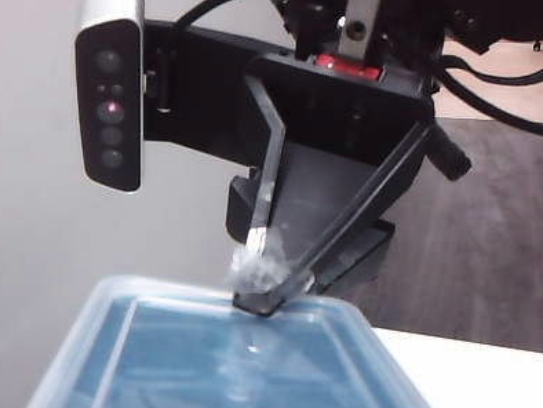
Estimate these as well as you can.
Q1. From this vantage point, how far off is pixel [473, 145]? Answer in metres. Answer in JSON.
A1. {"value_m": 2.918}

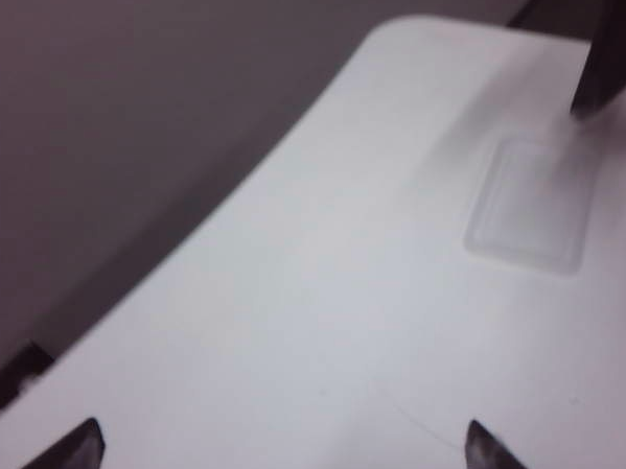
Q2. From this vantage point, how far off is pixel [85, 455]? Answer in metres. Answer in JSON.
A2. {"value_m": 0.087}

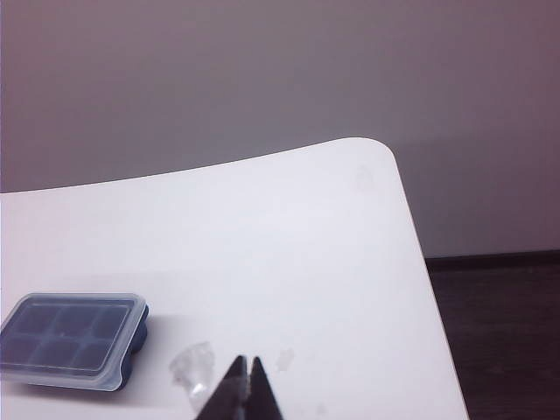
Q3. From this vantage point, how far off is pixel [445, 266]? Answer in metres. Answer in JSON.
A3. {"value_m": 1.157}

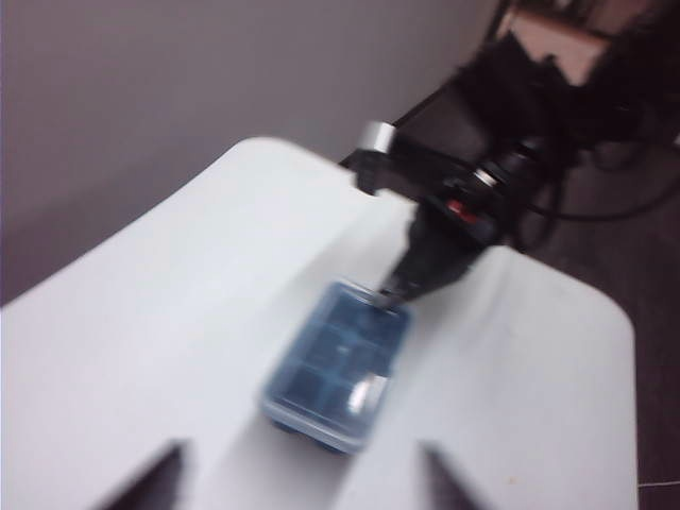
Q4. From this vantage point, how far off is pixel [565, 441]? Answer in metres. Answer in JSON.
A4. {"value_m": 0.348}

